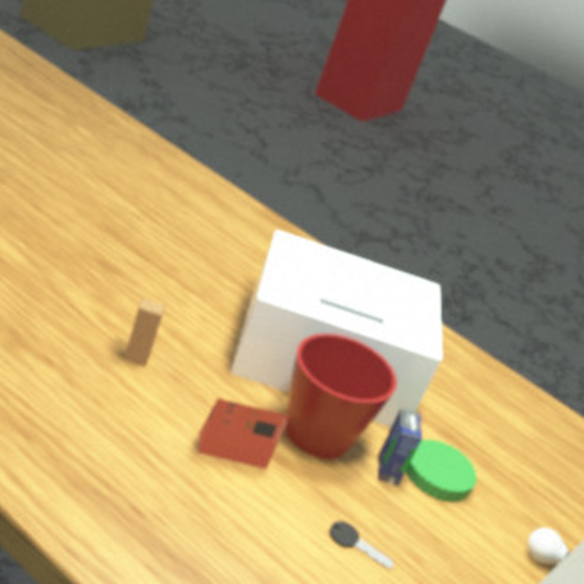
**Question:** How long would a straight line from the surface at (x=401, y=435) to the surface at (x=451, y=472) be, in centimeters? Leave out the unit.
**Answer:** 6.9

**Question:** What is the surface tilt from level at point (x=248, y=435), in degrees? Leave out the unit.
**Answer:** 90

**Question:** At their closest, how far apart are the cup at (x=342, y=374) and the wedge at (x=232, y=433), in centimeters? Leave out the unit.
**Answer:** 2.2

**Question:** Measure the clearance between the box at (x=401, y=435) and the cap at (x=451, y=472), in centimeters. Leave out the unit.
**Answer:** 0.5

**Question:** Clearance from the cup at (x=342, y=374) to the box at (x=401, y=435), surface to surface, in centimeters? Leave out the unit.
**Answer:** 1.3

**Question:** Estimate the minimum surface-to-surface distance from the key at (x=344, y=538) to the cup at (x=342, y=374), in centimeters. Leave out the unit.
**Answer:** 6.3

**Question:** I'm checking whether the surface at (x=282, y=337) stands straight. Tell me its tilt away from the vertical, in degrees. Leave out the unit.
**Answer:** 0

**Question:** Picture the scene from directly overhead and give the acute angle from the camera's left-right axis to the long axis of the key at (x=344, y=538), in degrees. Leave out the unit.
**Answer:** 39

